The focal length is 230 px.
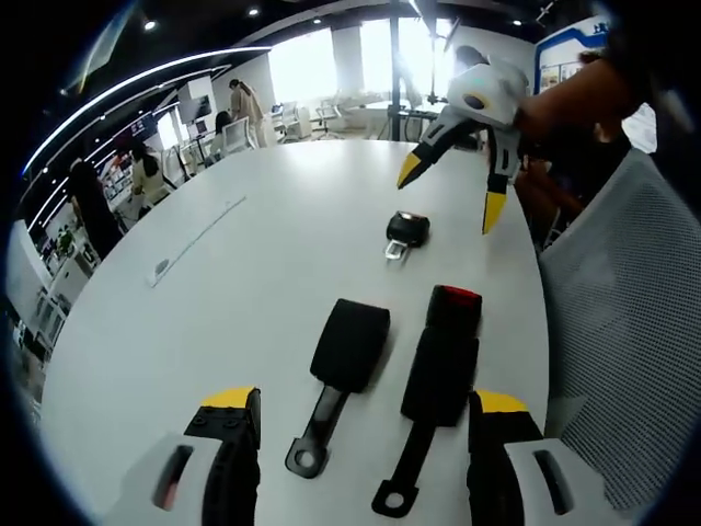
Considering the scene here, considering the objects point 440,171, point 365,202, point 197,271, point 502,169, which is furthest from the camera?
point 440,171

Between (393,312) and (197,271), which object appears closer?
(393,312)

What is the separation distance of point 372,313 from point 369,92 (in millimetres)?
3953

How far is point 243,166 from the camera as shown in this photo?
597 mm

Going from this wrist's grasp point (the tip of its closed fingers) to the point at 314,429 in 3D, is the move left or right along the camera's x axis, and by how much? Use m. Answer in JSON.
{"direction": "left", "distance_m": 0.038}

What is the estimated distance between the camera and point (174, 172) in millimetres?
1324

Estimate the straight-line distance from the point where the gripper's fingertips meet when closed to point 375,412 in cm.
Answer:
6.4

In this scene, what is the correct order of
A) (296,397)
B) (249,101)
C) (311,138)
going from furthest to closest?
1. (311,138)
2. (249,101)
3. (296,397)

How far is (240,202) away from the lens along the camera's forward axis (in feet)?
1.36

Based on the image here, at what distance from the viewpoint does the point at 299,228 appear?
1.062 ft

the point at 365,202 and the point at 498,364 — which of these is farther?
the point at 365,202

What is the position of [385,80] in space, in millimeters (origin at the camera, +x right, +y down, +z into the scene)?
(391, -3065, 2624)

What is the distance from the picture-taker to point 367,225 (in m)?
0.32

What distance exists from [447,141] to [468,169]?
0.990 feet

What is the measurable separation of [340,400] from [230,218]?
365mm

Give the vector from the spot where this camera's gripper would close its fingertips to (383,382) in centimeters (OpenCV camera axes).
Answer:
(1.6, 2.8, 6.0)

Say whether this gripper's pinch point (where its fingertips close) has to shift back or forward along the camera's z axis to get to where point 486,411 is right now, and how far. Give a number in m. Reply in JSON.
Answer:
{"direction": "back", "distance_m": 0.042}

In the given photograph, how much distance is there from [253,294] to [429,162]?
0.844 ft

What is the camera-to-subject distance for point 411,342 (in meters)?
0.20

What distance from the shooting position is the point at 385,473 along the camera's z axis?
0.407 feet

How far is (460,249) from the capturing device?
275 millimetres

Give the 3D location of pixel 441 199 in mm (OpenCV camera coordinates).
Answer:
(139, -131, 360)

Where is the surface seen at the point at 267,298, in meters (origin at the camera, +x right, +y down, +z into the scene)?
(-0.101, 0.023, 0.241)

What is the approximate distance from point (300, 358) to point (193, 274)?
221 millimetres

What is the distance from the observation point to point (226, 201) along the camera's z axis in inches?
16.92

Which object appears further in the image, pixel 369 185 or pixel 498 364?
pixel 369 185

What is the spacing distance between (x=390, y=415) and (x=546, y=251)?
0.29 m
